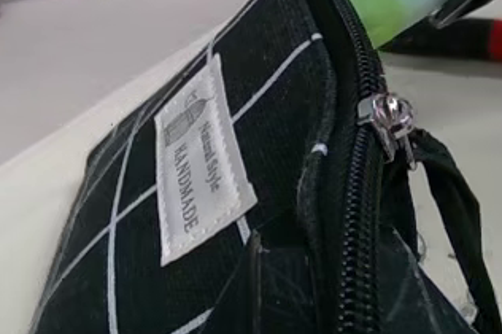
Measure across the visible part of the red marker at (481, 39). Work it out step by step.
True size: about 1.8 cm
Endpoints: (480, 59), (483, 20)
Size in the image = sqrt((483 - 480)^2 + (59 - 20)^2) = 39 px
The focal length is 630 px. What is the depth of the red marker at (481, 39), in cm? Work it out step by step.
Depth = focal length * true size / size in the image = 630 * 1.8 / 39 = 29.1 cm
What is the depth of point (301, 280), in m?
0.075
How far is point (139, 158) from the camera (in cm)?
18.9
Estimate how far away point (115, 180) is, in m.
0.196
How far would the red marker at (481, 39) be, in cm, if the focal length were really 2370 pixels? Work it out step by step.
Depth = focal length * true size / size in the image = 2370 * 1.8 / 39 = 109.4 cm
